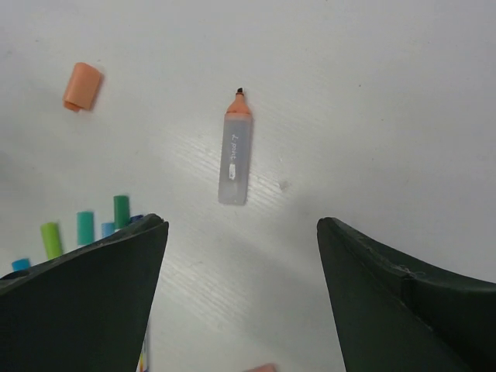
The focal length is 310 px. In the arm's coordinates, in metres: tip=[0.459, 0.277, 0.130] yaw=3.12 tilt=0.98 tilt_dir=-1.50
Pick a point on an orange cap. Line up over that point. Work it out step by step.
Orange cap: pixel (81, 89)
Going straight down, the gripper lands at: (260, 218)
Error right in the picture ≈ -0.166 m
Error up in the picture ≈ 0.117 m
Picture right, in the arm's axes = (cos(yaw), sin(yaw)) = (cos(3.12), sin(3.12)) = (-1.000, 0.022)
Picture up, in the arm's axes = (-sin(yaw), cos(yaw)) = (-0.022, -1.000)
Move = error right × picture right + error up × picture up = -0.166 × (-1.000, 0.022) + 0.117 × (-0.022, -1.000) = (0.163, -0.121) m
New position = tip + move = (0.459, 0.277) + (0.163, -0.121) = (0.622, 0.156) m
Distance to move = √(0.163² + (-0.121)²) = 0.203 m
Lined up before moving (within 0.02 m)? 0.203 ≥ 0.02, so no
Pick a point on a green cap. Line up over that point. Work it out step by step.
Green cap: pixel (50, 235)
Going straight down, the gripper lands at: (260, 218)
Error right in the picture ≈ -0.195 m
Error up in the picture ≈ -0.019 m
Picture right, in the arm's axes = (cos(yaw), sin(yaw)) = (cos(3.12), sin(3.12)) = (-1.000, 0.022)
Picture up, in the arm's axes = (-sin(yaw), cos(yaw)) = (-0.022, -1.000)
Move = error right × picture right + error up × picture up = -0.195 × (-1.000, 0.022) + (-0.019) × (-0.022, -1.000) = (0.195, 0.015) m
New position = tip + move = (0.459, 0.277) + (0.195, 0.015) = (0.654, 0.292) m
Distance to move = √(0.195² + 0.015²) = 0.196 m
Lined up before moving (within 0.02 m)? 0.196 ≥ 0.02, so no
